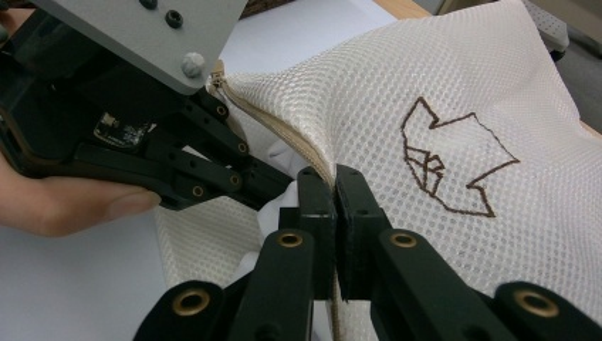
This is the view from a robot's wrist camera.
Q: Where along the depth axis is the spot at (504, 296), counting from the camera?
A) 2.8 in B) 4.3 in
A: A)
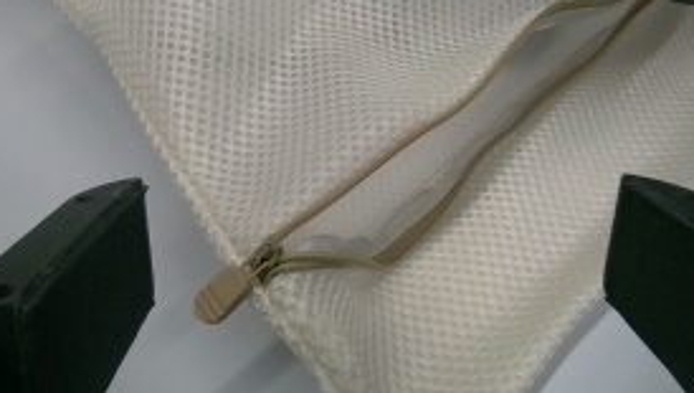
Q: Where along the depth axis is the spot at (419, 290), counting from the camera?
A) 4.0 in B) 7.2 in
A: B)
